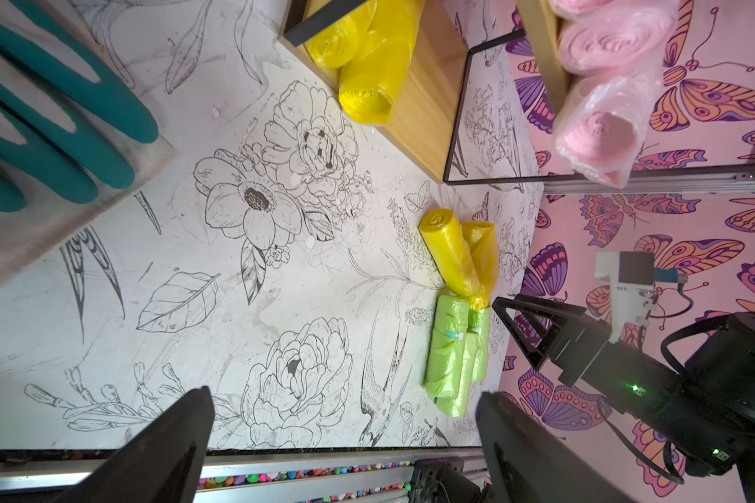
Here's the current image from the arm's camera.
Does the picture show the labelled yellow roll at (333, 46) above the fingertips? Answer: yes
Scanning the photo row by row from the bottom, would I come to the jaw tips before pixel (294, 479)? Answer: no
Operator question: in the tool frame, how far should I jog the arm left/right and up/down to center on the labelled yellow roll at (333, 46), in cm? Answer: 1.0 centimetres left / 12.0 centimetres up
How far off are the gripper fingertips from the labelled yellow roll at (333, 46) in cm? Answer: 23.6 centimetres
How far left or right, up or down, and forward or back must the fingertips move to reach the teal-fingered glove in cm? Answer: 14.7 centimetres left / 7.9 centimetres up / 7.3 centimetres forward
